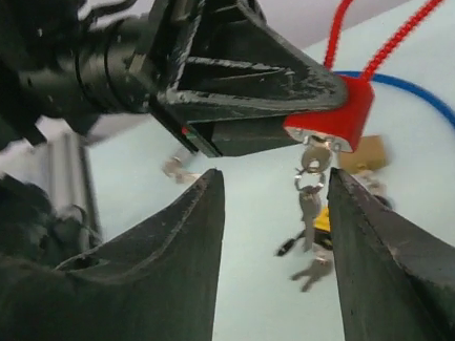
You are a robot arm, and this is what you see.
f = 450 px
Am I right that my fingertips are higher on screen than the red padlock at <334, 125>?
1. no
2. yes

1

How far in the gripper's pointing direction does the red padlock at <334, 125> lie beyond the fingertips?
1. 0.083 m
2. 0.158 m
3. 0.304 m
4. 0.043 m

4

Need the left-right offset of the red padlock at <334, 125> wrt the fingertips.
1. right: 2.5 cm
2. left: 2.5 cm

1

